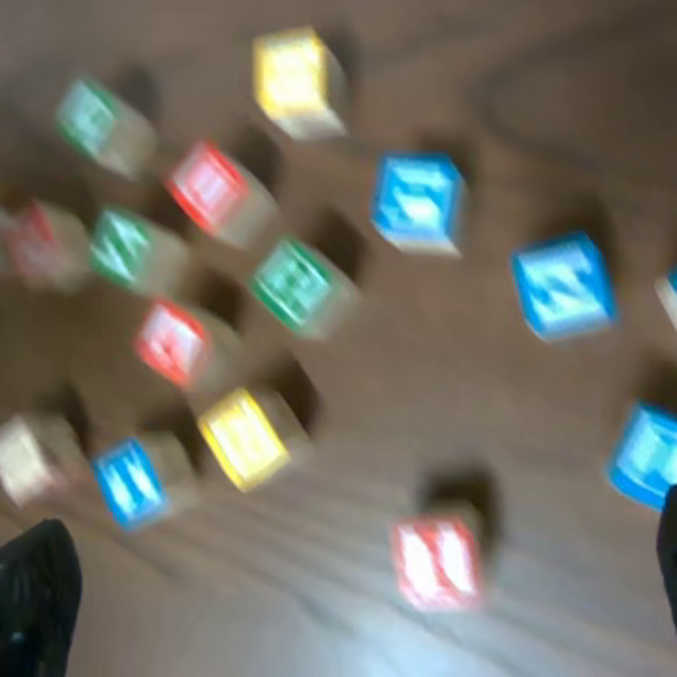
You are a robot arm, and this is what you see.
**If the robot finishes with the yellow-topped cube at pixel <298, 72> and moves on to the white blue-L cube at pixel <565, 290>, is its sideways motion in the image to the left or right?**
Right.

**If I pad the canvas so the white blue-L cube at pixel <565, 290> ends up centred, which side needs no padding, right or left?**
Left.

